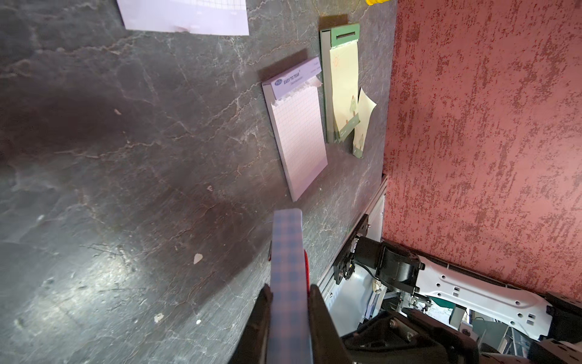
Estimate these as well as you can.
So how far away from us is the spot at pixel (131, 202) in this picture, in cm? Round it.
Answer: It's roughly 14 cm from the lens.
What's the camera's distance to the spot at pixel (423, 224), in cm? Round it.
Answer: It's 72 cm away.
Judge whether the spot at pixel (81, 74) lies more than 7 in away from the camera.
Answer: No.
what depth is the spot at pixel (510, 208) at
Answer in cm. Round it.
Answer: Close to 56 cm.
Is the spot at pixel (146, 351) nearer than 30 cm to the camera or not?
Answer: Yes.
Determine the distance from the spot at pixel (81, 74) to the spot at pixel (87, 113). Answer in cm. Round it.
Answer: Estimated: 2 cm.
